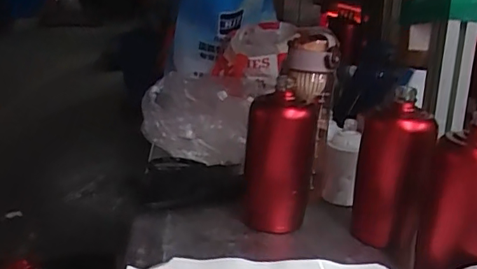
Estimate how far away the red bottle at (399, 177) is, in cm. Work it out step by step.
Endpoints: (413, 89), (365, 244)
True size ≈ 19.9 cm
Size in the image = √((413 - 365)² + (244 - 89)²) = 162 px
Focal length ≈ 510 px
Distance from the camera = focal length × true size / size in the image = 510 × 19.9 / 162 = 62.6 cm
